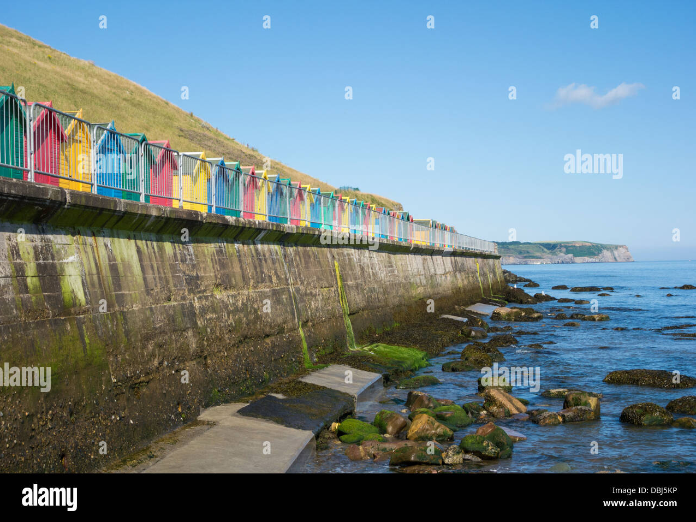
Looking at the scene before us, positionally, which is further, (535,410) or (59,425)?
(535,410)

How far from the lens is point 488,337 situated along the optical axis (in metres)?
31.0

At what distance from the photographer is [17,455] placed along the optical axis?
283 inches

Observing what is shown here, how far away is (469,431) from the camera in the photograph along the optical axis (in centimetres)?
1366

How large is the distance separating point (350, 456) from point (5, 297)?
660 cm

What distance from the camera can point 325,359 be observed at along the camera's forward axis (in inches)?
742

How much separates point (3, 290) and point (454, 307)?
120 ft

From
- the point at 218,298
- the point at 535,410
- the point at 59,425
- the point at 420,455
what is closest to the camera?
the point at 59,425

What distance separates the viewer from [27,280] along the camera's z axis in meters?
7.86

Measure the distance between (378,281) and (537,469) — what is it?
54.5 ft

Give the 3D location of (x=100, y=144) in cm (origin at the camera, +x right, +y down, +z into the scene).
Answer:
(-422, -198, 1045)

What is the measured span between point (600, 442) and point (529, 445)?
1680 millimetres

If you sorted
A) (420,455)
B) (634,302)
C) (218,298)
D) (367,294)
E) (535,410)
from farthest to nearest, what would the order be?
1. (634,302)
2. (367,294)
3. (535,410)
4. (218,298)
5. (420,455)

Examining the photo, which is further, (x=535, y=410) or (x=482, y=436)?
(x=535, y=410)

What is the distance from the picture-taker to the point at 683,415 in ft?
50.4

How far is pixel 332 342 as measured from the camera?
2005 centimetres

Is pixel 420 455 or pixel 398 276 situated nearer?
pixel 420 455

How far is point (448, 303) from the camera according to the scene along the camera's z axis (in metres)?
42.5

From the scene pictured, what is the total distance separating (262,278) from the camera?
16.0 meters

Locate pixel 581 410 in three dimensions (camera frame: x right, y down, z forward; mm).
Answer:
(5743, 3679, 15089)

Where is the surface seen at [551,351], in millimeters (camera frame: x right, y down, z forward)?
(8954, 3973, 26934)
